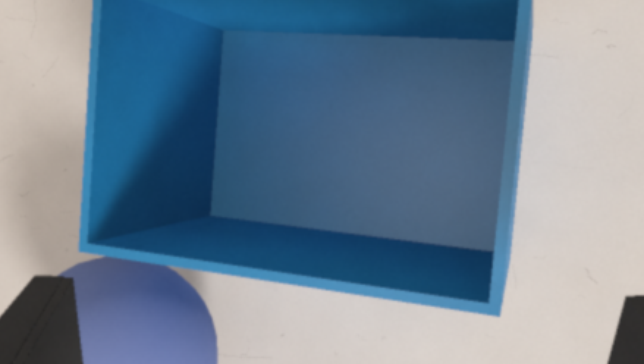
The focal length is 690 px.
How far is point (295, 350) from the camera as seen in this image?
0.807 feet

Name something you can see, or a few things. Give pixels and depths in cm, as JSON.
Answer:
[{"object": "ball", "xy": [135, 360], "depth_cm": 19.9}, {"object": "bin", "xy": [310, 131], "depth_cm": 23.7}]

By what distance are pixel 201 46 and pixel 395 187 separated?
0.080m

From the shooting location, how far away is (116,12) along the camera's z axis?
181mm

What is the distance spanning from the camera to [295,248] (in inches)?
7.75

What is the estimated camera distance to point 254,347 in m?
0.250

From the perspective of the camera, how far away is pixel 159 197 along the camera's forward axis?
0.213 m

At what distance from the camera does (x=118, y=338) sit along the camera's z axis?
7.83 inches

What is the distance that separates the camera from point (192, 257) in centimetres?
17.3

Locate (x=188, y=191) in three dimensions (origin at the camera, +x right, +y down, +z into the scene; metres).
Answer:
(-0.045, 0.003, 0.231)

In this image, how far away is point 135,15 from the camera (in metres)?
0.190

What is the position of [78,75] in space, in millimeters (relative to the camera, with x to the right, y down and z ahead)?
(-95, -42, 266)
